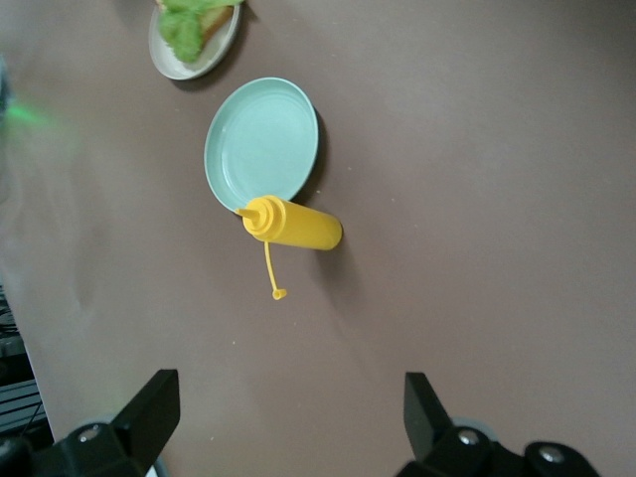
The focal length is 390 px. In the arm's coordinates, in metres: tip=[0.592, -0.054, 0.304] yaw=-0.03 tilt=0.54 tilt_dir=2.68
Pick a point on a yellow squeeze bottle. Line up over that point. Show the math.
Yellow squeeze bottle: pixel (276, 221)
Going straight down, the gripper lands at: (438, 315)
Offset right in the picture: about -0.116 m
Offset up in the picture: about 0.098 m
Picture right, in the arm's axes = (cos(yaw), sin(yaw)) = (cos(-0.03), sin(-0.03)) = (1.000, -0.030)
Picture up, in the arm's axes = (-sin(yaw), cos(yaw)) = (0.030, 1.000)
Move = offset right * picture right + offset up * picture up = -0.116 * (1.000, -0.030) + 0.098 * (0.030, 1.000) = (-0.113, 0.101) m
New position = tip + move = (0.592, -0.054) + (-0.113, 0.101) = (0.479, 0.047) m
Length of the move = sqrt((-0.113)^2 + 0.101^2) = 0.152 m
Lined up already (within 0.02 m)? 0.152 >= 0.02, so no
